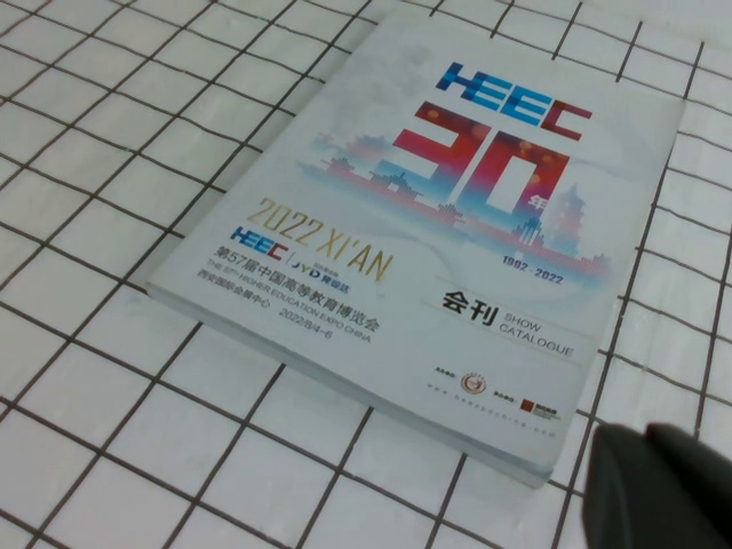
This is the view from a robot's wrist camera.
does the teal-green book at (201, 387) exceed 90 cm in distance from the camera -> I can't spot any teal-green book.
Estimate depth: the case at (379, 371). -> I can't spot any case.
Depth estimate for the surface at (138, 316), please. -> 35.8 cm
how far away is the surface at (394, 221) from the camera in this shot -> 39.3 cm
